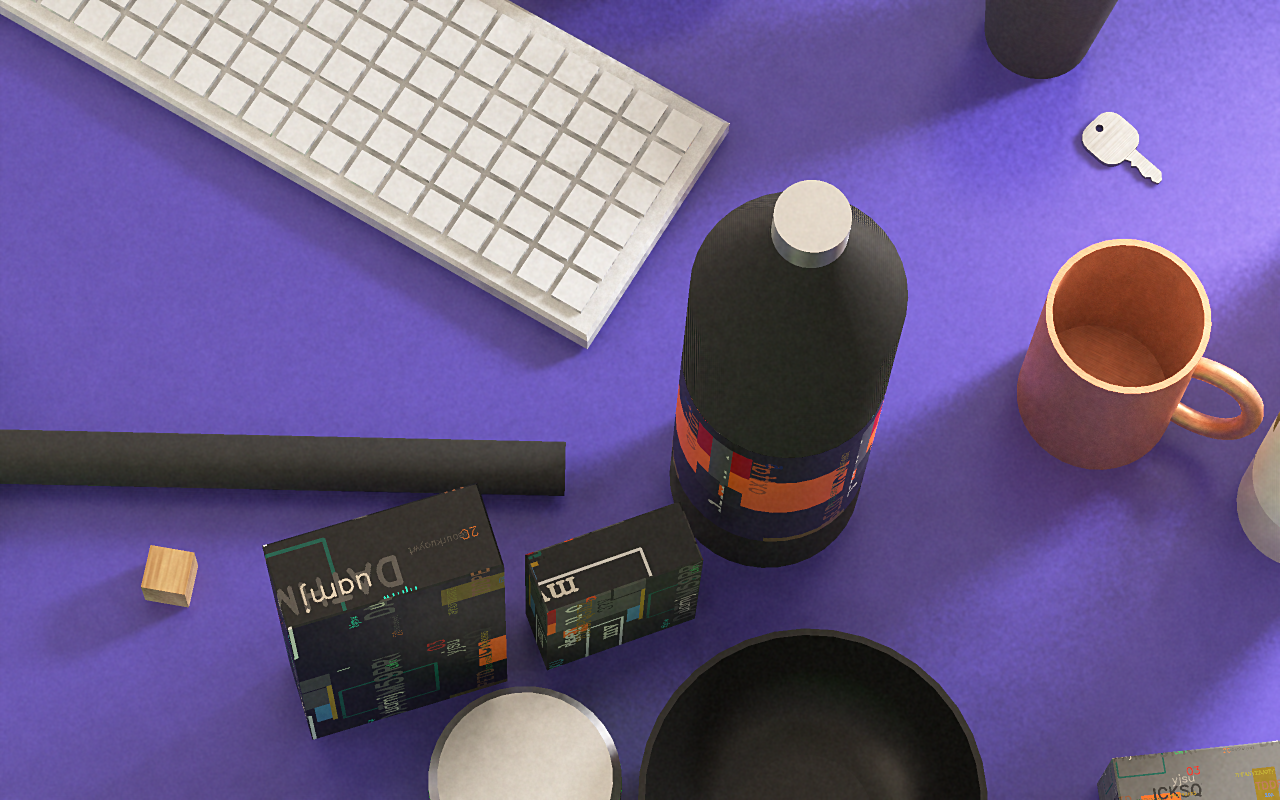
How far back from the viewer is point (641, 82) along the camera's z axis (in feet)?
5.678

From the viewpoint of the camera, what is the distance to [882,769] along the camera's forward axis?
162.8cm

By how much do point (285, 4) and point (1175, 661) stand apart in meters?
0.521

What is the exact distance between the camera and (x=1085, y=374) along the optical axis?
5.219ft

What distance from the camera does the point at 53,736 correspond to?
1.629 metres

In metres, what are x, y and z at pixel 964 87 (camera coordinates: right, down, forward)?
(0.156, -0.150, 1.750)

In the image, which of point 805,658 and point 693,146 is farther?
point 693,146

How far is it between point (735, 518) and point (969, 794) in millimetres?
158

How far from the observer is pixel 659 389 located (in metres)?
1.693

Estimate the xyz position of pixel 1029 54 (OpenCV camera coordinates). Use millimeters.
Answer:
(184, -164, 1723)

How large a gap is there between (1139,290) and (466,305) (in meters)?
0.312

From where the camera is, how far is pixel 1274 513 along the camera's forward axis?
162.9 cm

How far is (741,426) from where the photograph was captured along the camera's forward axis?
1.498 metres

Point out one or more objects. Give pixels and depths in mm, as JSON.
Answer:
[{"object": "box", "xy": [392, 609], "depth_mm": 1485}, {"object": "block", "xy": [169, 576], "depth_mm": 1635}]

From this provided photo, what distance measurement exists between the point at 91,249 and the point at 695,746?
14.68 inches

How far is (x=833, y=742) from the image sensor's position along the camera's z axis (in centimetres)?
163.2

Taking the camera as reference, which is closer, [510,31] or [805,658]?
[805,658]

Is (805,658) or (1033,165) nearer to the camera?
(805,658)
